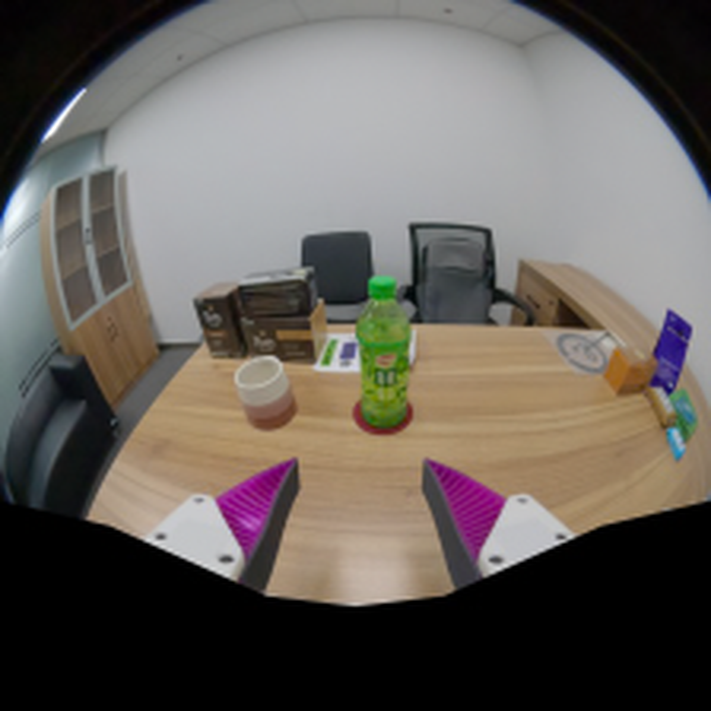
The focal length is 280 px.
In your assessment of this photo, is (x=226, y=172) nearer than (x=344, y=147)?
No

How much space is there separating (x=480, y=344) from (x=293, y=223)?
137.4 cm

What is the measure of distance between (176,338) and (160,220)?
1.040m

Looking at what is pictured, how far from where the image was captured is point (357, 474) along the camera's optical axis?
32.2 cm

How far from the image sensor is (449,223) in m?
1.166

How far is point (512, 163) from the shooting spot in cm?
111.1

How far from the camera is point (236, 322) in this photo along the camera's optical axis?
0.526m

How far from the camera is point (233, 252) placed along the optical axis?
63.67 inches

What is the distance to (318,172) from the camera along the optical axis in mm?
1313

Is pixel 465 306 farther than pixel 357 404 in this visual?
Yes

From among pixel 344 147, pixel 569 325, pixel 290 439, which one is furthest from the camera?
pixel 344 147

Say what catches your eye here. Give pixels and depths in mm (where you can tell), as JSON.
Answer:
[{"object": "purple box", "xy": [671, 344]}, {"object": "short cup", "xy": [265, 392], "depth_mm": 361}, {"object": "green bottle", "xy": [385, 353], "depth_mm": 313}, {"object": "wooden table", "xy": [350, 509], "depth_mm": 281}, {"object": "wooden cabinet", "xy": [99, 274]}]

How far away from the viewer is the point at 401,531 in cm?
25.2

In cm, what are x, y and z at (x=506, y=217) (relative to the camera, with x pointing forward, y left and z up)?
(131.4, -87.9, 80.5)

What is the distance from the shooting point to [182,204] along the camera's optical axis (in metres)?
1.422

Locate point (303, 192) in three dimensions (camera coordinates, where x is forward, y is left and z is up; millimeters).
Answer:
(1384, 312, 934)

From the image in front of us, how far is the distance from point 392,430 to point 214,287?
1.549 ft

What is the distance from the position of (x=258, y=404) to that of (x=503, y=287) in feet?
5.473
